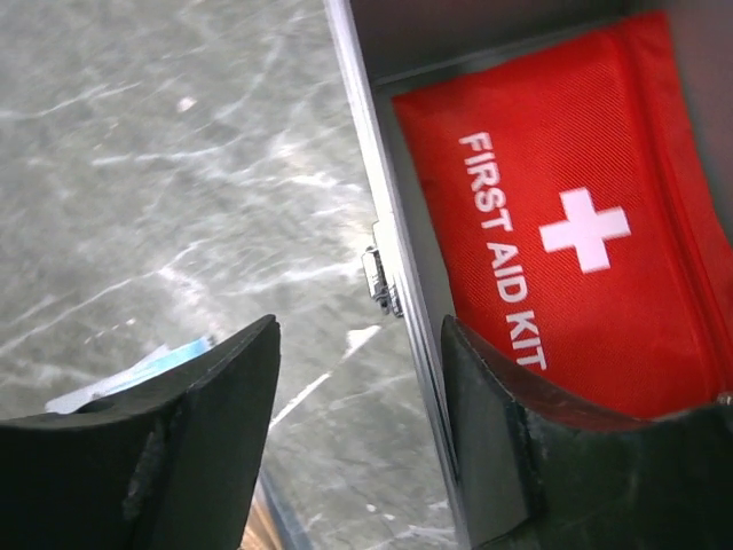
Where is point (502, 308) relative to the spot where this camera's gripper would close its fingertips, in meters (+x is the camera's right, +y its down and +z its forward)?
(0.064, -0.002, 0.060)

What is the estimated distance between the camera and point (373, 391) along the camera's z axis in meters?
0.246

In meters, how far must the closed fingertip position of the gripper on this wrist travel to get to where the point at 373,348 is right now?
0.101

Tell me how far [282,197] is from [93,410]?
0.197 metres

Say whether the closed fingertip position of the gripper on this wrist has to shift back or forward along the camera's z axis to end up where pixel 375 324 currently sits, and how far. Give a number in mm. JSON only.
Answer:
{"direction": "forward", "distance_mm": 100}

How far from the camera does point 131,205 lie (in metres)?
0.271

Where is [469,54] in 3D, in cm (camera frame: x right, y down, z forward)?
(5.0, -11.7, 24.0)

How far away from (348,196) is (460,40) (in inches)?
3.91

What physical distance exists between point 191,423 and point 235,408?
24mm

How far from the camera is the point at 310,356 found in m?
0.251

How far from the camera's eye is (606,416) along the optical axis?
0.072 metres

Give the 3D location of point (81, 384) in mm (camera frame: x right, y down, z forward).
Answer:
(-173, 66, 263)

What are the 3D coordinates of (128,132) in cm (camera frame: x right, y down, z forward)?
(-15.2, -8.6, 27.5)

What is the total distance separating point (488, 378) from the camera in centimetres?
9.2

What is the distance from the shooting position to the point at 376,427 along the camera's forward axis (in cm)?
24.4

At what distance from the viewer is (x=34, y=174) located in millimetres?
279

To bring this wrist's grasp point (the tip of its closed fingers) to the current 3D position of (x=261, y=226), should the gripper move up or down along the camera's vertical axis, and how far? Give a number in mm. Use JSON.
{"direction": "up", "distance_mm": 45}

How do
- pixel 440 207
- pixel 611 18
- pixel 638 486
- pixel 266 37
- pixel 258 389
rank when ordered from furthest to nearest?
pixel 266 37, pixel 611 18, pixel 440 207, pixel 258 389, pixel 638 486

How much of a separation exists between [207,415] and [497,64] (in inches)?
9.03

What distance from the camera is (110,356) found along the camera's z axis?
0.263 m

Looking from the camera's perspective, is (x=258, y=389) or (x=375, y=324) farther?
(x=375, y=324)

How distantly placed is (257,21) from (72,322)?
0.214 meters

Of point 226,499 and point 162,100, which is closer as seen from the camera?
point 226,499

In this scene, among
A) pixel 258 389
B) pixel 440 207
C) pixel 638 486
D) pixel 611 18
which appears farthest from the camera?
pixel 611 18

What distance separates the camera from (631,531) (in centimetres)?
4.4

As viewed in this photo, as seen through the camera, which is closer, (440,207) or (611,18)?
(440,207)

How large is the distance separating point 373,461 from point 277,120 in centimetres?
20.1
